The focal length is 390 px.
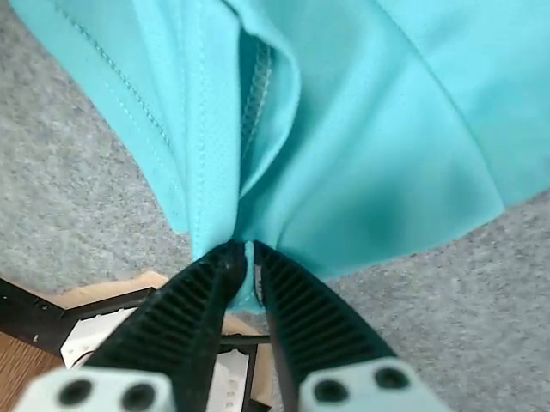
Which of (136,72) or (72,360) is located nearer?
(136,72)

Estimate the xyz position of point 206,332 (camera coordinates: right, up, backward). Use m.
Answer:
(-0.016, -0.032, -0.095)

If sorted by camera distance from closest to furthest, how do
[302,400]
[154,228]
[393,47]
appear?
[302,400] < [393,47] < [154,228]

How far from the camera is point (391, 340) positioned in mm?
198

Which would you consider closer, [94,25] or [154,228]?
[94,25]

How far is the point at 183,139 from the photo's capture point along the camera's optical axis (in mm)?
138

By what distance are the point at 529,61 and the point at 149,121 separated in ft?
0.405

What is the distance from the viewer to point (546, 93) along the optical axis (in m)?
0.120

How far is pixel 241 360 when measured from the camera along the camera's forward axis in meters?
0.216

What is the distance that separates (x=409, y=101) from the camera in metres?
0.129

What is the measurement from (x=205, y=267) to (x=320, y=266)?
60 mm

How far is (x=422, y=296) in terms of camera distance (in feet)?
0.586

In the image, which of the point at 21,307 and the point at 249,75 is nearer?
the point at 249,75

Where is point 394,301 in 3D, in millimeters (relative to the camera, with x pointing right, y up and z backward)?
(58, -48, -183)

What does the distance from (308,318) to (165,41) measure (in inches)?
3.70

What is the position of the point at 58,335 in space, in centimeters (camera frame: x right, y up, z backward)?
(-11.9, -7.6, -21.9)

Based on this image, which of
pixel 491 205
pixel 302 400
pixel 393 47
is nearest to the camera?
pixel 302 400

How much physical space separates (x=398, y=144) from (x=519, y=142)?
39 mm

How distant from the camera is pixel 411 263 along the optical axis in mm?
169

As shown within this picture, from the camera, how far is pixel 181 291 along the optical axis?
0.348 ft

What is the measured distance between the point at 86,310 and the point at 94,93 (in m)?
0.126

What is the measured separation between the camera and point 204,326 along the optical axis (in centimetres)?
9.5

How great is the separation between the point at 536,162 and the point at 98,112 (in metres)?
0.157
